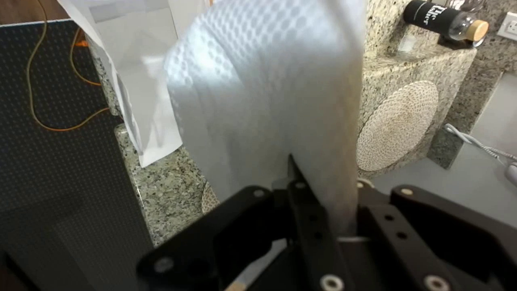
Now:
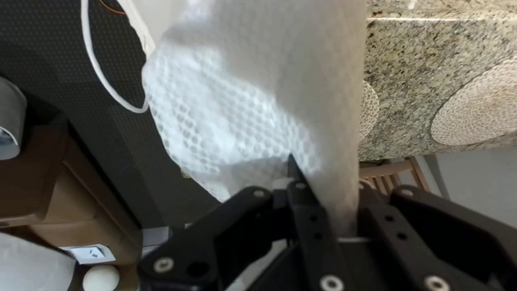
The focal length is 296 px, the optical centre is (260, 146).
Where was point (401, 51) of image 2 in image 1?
hidden
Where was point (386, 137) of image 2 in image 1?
hidden
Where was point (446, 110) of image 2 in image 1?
[360, 144]
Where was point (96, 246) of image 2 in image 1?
out of view
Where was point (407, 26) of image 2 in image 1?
hidden
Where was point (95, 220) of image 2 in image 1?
out of view
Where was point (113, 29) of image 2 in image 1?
[55, 146]
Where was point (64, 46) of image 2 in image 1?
[2, 174]
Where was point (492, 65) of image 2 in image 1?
[377, 105]
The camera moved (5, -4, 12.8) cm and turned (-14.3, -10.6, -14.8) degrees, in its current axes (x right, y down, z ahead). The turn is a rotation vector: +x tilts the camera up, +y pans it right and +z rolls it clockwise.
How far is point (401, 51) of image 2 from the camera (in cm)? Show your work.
Same point in image 1: hidden, so can't triangulate
Depth by eye ≈ 60.3 cm
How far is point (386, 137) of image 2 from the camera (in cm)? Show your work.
Same point in image 1: hidden, so can't triangulate
Depth by eye ≈ 85.5 cm
